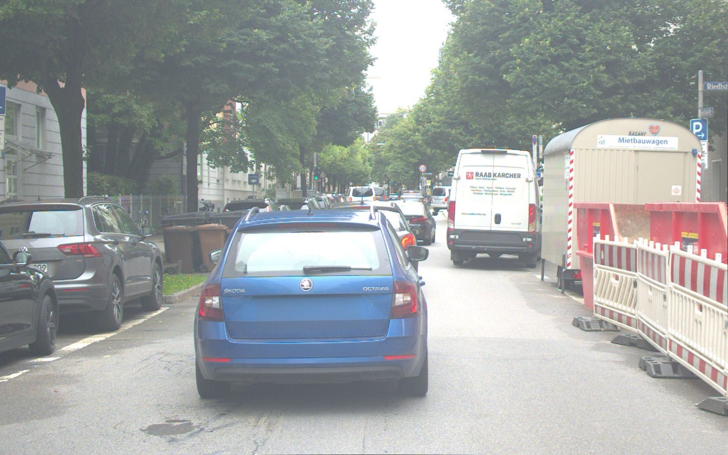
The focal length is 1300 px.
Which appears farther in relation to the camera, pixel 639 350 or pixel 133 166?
pixel 133 166

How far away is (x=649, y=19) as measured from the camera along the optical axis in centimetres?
3571

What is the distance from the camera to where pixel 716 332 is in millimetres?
10021

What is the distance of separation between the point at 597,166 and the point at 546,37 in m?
12.5

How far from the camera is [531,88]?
35.9 metres

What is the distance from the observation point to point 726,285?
9.75 meters

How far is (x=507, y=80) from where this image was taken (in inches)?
1373

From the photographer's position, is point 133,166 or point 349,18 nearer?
point 349,18

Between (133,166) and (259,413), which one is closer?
(259,413)

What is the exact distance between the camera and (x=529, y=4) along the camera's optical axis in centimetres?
3352

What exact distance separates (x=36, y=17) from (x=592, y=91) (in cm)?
1711

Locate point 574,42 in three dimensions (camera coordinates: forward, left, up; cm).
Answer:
(3566, -584, 491)

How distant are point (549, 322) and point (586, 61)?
17.5 metres

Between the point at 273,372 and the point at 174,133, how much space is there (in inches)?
1679

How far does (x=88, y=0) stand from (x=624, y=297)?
845cm

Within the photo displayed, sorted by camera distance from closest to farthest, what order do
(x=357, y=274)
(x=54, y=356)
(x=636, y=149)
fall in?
1. (x=357, y=274)
2. (x=54, y=356)
3. (x=636, y=149)

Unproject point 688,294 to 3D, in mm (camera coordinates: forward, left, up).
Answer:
(11180, -2817, -615)

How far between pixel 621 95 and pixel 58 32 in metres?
18.6

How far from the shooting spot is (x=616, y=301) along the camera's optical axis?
15304 millimetres

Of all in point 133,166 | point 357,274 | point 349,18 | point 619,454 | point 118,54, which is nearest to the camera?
point 619,454

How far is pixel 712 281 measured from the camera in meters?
10.4

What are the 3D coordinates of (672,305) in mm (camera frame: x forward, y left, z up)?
(12119, -2898, -766)

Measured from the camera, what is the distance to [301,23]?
3026 cm
